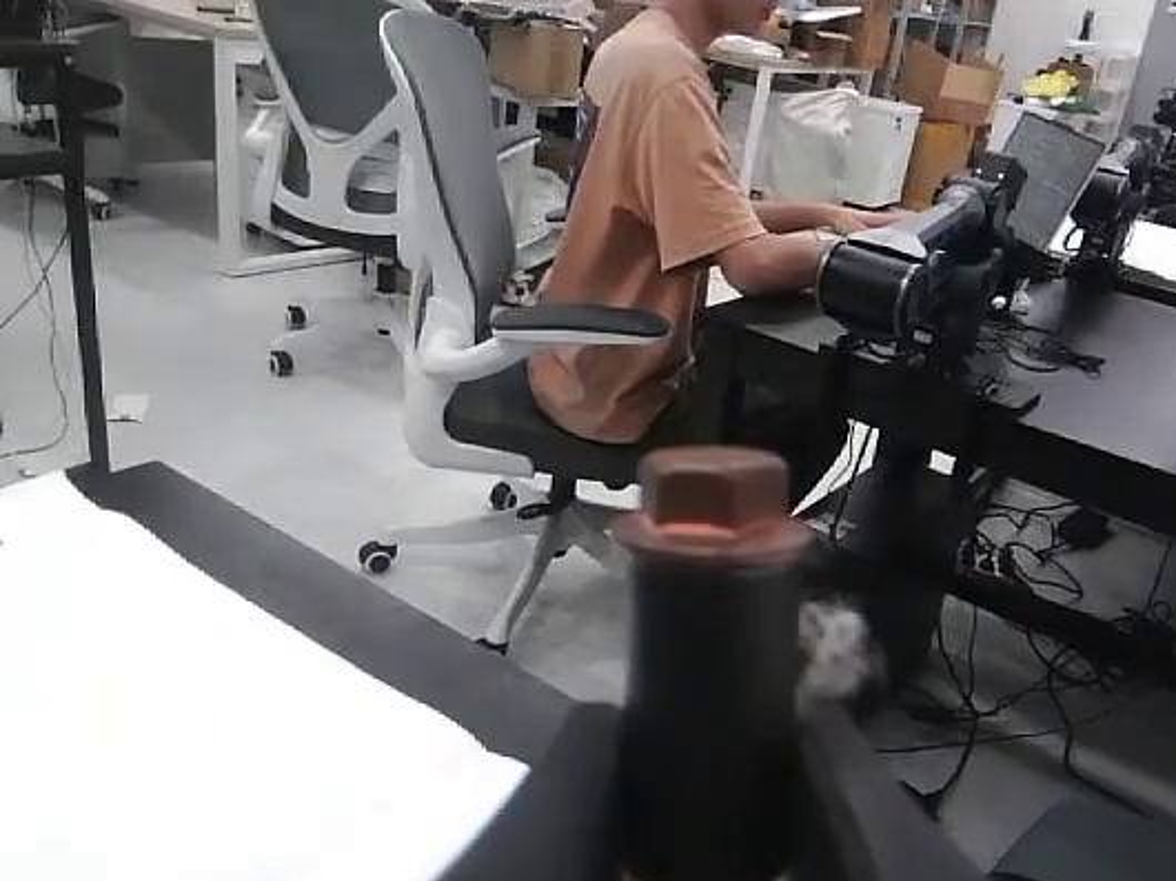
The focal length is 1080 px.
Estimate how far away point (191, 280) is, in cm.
338.1
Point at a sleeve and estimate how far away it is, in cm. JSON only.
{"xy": [697, 209], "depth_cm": 149.9}
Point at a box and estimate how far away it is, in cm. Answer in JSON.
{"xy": [948, 89], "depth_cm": 611.4}
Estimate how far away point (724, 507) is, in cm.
10.9
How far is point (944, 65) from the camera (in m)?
6.053
